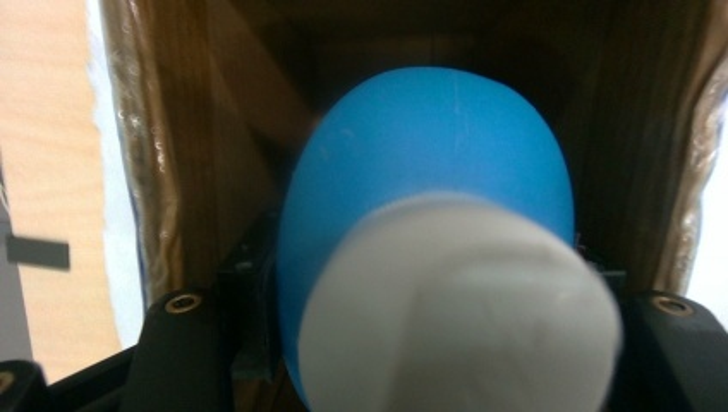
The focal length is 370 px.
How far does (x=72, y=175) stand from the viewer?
0.25m

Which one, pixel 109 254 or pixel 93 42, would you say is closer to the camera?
pixel 93 42

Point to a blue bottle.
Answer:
(424, 172)

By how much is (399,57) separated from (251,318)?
0.19 m

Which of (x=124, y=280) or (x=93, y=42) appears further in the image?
(x=124, y=280)

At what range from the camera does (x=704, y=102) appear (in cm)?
6.6

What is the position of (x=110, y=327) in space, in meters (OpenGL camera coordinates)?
(-0.191, -0.091, -0.278)

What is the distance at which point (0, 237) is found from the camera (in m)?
0.26

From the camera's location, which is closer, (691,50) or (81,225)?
(691,50)

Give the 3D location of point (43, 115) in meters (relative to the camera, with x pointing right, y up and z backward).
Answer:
(-0.210, 0.060, -0.242)

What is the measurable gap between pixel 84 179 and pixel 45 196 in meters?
0.03

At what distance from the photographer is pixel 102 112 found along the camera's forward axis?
0.24m

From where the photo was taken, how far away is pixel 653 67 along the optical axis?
7.7 cm

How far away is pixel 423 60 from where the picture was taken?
8.82 inches

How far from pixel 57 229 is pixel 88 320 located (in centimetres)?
7.2

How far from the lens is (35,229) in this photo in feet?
0.86

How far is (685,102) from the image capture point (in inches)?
2.71

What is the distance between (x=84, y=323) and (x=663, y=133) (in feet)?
1.16
